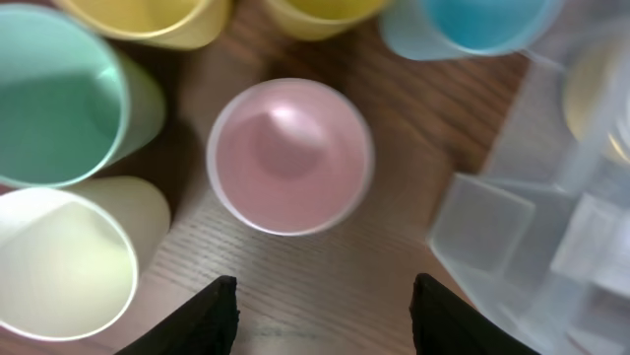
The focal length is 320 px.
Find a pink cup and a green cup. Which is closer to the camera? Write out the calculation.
Pink cup: pixel (291, 149), depth ≈ 23.8 cm
Green cup: pixel (82, 102), depth ≈ 20.6 cm
Depths: 20.6 < 23.8
Closer: green cup
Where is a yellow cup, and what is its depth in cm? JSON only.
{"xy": [189, 18], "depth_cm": 14.0}
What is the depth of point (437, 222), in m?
0.261
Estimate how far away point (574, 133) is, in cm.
24.5
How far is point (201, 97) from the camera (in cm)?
22.4
